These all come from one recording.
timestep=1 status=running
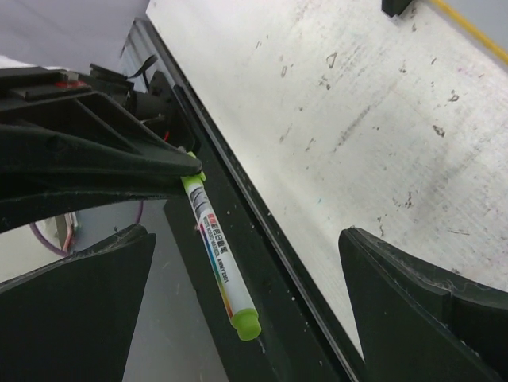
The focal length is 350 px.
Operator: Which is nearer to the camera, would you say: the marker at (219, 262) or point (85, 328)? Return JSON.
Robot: {"estimate": "point (85, 328)"}
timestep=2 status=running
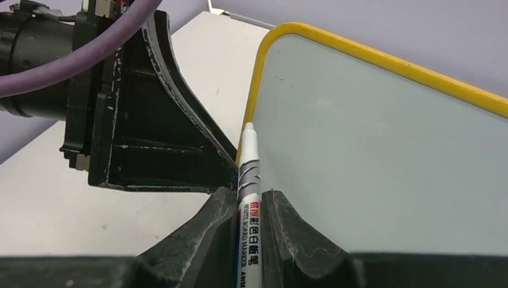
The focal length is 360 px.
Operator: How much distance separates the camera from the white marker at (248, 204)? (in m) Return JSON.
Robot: {"estimate_m": 0.132}
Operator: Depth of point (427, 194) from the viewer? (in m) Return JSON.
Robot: {"estimate_m": 0.172}
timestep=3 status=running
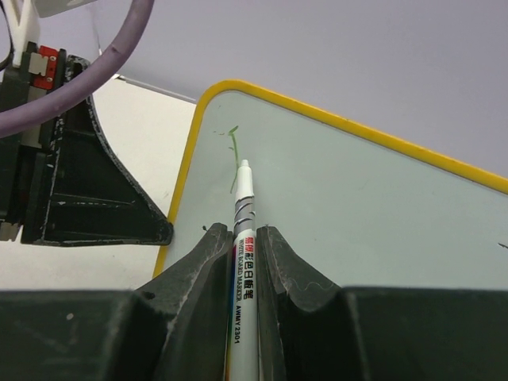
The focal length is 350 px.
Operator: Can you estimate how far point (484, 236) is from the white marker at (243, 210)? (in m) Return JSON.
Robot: {"estimate_m": 0.112}
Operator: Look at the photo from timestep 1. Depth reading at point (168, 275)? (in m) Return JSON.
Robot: {"estimate_m": 0.488}
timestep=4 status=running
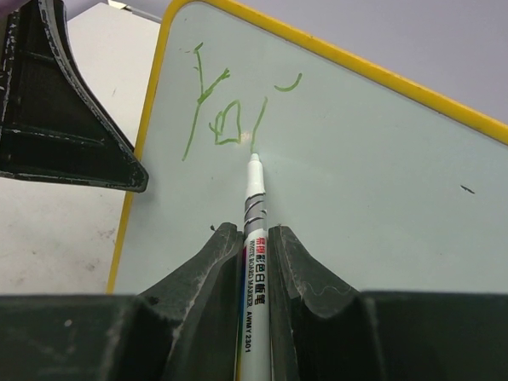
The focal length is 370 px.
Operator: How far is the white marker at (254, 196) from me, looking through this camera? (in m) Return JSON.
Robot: {"estimate_m": 0.158}
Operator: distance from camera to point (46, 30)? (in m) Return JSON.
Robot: {"estimate_m": 0.177}
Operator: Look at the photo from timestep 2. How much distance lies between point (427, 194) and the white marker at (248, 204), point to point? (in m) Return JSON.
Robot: {"estimate_m": 0.097}
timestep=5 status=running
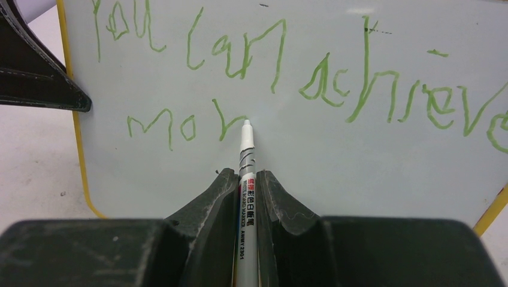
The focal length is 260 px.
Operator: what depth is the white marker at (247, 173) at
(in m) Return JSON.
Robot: {"estimate_m": 0.144}
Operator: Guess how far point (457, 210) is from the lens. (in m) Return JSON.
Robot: {"estimate_m": 0.169}
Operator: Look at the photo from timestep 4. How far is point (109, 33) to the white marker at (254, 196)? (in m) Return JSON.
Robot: {"estimate_m": 0.601}
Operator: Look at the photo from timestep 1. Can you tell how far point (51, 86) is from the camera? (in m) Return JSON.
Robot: {"estimate_m": 0.184}
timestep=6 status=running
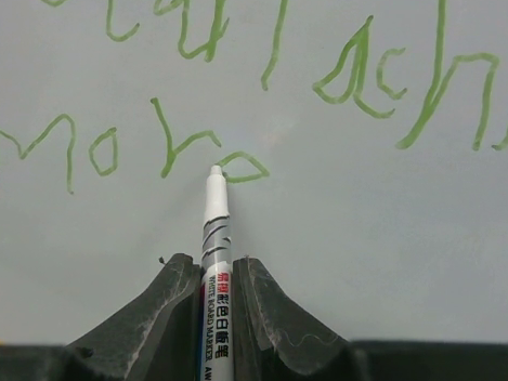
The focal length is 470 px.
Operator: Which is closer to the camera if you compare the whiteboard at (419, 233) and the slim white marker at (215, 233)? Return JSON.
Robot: {"estimate": "slim white marker"}
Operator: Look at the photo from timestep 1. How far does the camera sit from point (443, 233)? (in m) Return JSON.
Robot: {"estimate_m": 0.230}
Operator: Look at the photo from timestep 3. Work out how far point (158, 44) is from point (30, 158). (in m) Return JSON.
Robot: {"estimate_m": 0.534}
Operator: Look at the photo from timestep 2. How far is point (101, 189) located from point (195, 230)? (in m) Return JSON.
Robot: {"estimate_m": 0.427}
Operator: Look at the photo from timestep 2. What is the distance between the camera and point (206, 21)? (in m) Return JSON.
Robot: {"estimate_m": 0.739}
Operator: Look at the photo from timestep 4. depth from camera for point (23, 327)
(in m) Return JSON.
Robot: {"estimate_m": 0.031}
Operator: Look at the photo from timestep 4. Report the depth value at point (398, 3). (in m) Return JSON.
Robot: {"estimate_m": 0.463}
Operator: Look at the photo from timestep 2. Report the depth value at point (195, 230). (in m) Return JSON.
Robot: {"estimate_m": 0.095}
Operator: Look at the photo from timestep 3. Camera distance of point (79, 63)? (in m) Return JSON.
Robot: {"estimate_m": 0.172}
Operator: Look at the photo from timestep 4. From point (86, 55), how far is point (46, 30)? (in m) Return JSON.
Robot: {"estimate_m": 0.466}
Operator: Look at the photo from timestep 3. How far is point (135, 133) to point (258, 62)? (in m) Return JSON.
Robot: {"estimate_m": 0.238}
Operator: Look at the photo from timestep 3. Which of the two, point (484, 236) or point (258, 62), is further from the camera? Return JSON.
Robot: {"estimate": "point (258, 62)"}
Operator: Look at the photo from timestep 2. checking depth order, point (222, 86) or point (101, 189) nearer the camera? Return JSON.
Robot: {"estimate": "point (101, 189)"}
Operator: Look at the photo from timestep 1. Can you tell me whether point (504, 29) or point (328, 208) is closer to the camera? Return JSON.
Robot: {"estimate": "point (504, 29)"}
